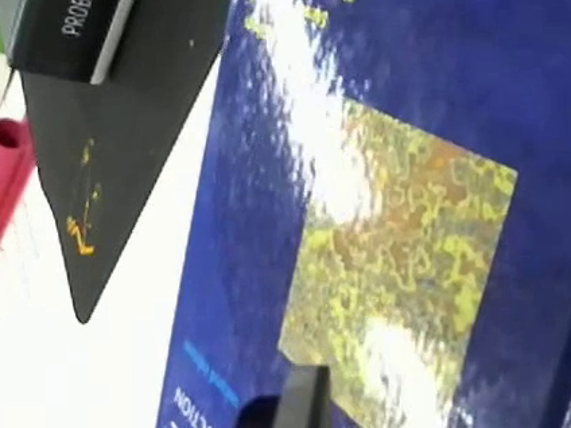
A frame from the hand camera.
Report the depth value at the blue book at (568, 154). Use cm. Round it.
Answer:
17 cm
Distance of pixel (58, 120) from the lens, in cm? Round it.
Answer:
57 cm
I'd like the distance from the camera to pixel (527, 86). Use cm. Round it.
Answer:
18 cm
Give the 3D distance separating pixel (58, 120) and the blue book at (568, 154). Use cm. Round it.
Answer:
44 cm
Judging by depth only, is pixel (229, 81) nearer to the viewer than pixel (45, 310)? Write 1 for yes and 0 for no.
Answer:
1
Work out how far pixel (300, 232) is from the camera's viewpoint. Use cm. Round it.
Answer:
26 cm
